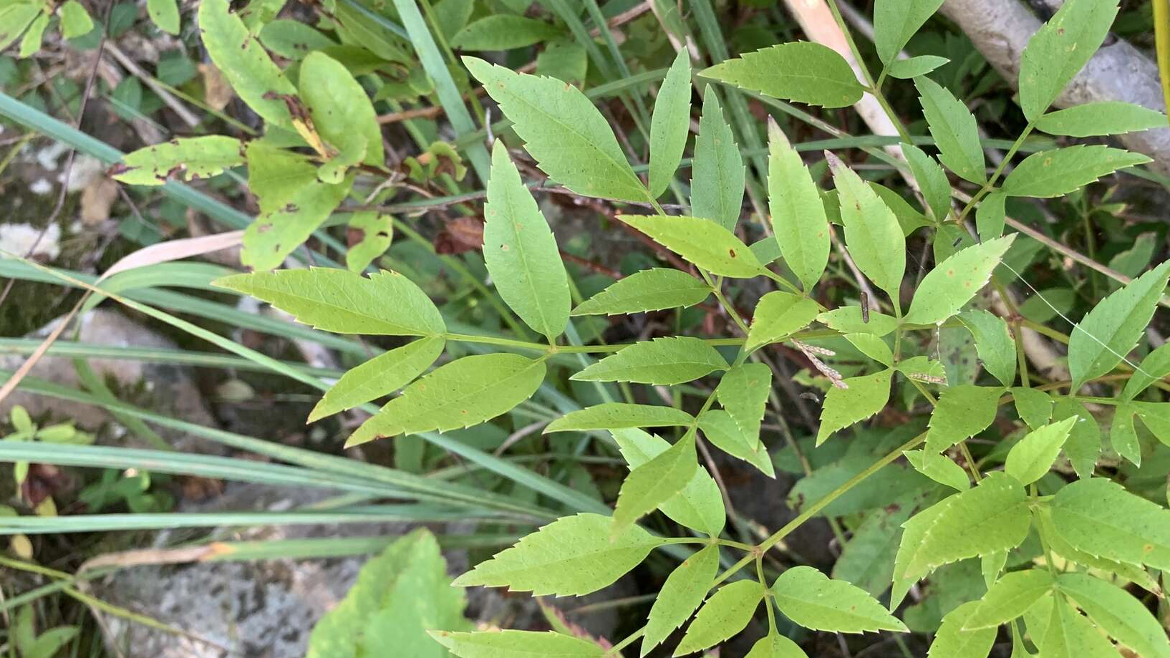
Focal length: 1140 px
The estimated width of the green leaflet at 343,301 is sixteen millimetres.
End to end, the green leaflet at 343,301 spans about sixty-two millimetres.
